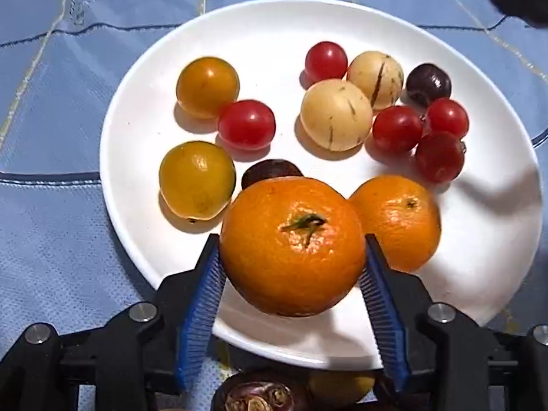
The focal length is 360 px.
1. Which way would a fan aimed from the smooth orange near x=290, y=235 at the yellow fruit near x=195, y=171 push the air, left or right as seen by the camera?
left
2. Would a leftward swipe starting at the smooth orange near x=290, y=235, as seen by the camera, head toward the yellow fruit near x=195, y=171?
yes
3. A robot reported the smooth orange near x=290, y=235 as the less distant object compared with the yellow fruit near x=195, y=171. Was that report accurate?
yes
